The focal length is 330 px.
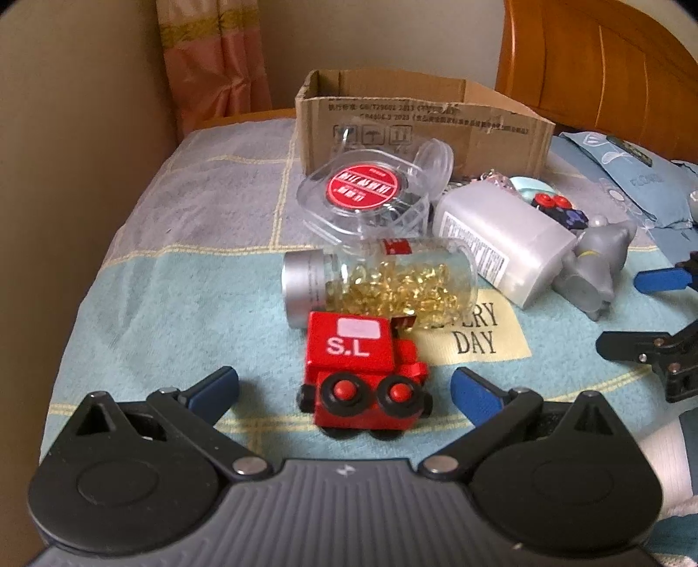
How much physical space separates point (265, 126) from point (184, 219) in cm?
23.0

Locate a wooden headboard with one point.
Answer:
(611,65)

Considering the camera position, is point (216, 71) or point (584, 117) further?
point (584, 117)

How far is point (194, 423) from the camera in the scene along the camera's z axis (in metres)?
0.07

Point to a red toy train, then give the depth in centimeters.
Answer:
(364, 374), 12.5 centimeters

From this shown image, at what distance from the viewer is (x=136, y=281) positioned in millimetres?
193

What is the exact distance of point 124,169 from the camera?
0.49m

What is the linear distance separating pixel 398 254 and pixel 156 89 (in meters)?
0.74

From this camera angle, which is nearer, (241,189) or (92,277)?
(241,189)

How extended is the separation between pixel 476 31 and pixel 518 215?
0.98 meters

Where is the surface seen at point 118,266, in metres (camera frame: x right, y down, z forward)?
(-0.173, -0.020, 0.204)

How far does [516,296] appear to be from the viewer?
0.18 meters

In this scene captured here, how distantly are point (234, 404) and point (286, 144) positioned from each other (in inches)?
11.98

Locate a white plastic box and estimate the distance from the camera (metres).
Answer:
(501, 240), 0.173 metres

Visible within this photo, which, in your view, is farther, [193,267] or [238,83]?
[238,83]

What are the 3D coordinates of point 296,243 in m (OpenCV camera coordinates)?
(-0.034, -0.035, 0.224)

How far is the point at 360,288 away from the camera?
0.15 m

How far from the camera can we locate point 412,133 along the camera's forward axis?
257 mm

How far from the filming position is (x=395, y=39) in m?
0.76

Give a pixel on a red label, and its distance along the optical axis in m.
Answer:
(371,196), 0.184 m

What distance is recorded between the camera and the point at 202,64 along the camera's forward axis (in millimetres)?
527
